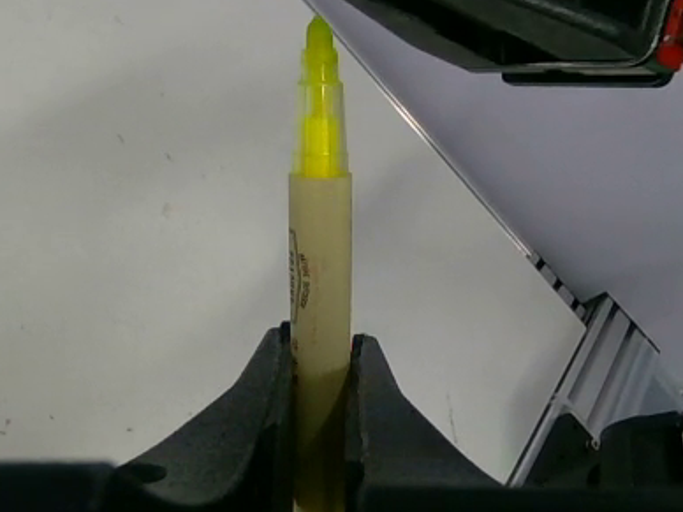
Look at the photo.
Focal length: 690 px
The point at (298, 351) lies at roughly 12 cm from the camera.
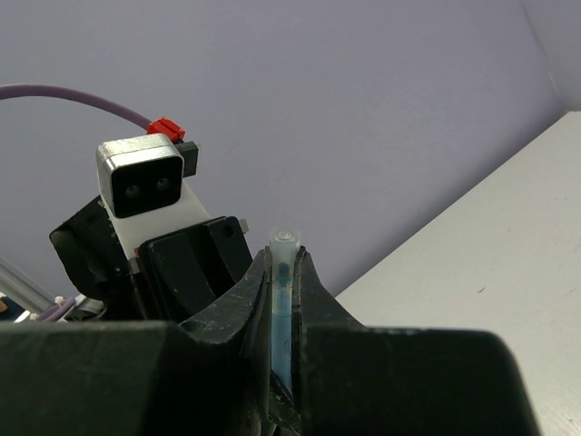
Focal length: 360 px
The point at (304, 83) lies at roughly 62 cm from the camera.
